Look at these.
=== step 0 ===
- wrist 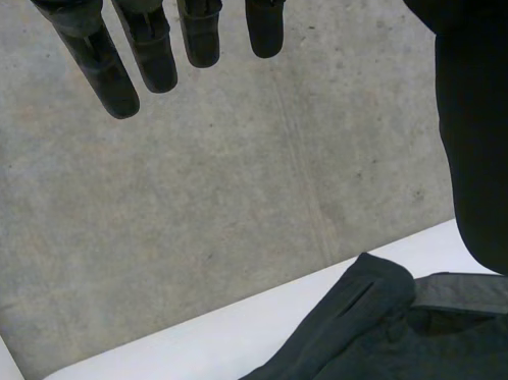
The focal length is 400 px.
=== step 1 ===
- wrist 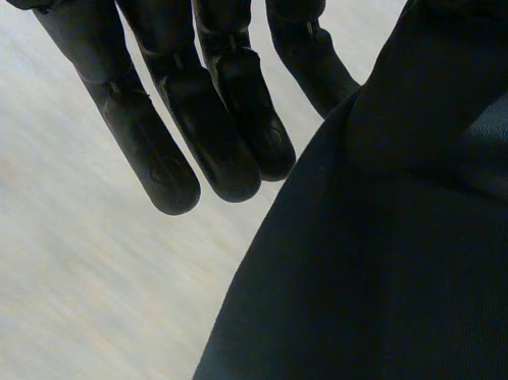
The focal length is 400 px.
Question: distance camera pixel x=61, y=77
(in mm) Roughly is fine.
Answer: The distance from the camera to pixel x=61, y=77 is 542 mm.

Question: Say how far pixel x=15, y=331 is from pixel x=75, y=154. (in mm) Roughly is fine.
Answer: A string stretched from pixel x=15, y=331 to pixel x=75, y=154 would measure 238 mm.

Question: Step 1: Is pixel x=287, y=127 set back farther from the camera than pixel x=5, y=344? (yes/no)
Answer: yes

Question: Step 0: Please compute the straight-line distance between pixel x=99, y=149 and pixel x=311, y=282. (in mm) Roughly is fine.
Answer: The distance from pixel x=99, y=149 to pixel x=311, y=282 is 428 mm.

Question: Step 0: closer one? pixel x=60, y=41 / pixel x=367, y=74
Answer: In the comparison between pixel x=60, y=41 and pixel x=367, y=74, the closer to the camera is pixel x=60, y=41.

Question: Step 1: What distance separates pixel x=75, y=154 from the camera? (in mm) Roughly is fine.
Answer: The depth of pixel x=75, y=154 is 542 mm.

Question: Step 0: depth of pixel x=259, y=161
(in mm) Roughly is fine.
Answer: Seen from the camera, pixel x=259, y=161 lies at a depth of 706 mm.

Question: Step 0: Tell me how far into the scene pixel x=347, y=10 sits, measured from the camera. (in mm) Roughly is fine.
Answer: From the lens, pixel x=347, y=10 is about 691 mm away.

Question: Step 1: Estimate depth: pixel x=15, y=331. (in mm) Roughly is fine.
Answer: The photo places pixel x=15, y=331 at a depth of 515 mm.

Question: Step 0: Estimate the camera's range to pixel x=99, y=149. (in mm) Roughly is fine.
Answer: Pixel x=99, y=149 is at a depth of 656 mm.

